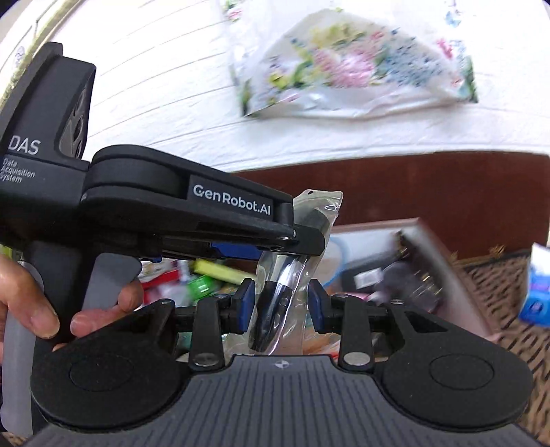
**Question:** Need depth of the spot at pixel [104, 52] from the camera.
**Answer:** 16.7 inches

**Question:** Need depth of the spot at pixel [321, 201] from the camera.
**Answer:** 7.2 inches

**Question:** Need depth of the spot at pixel [290, 341] from the camera.
**Answer:** 5.2 inches

**Question:** Need depth of the spot at pixel [165, 134] from the camera.
**Answer:** 19.0 inches

